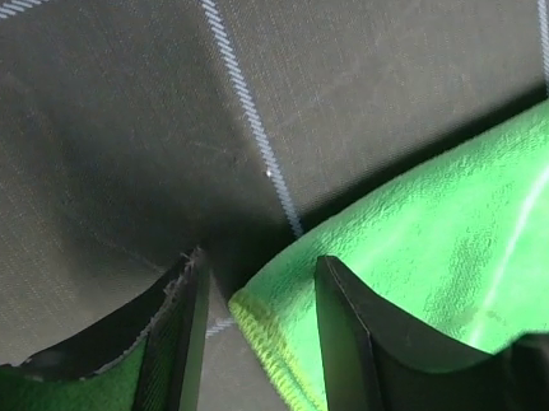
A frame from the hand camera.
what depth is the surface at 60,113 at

12.6 cm

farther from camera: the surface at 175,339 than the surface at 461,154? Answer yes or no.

No

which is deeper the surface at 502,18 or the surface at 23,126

The surface at 502,18

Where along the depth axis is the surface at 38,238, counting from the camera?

13.5 cm

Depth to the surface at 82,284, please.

14.5 cm

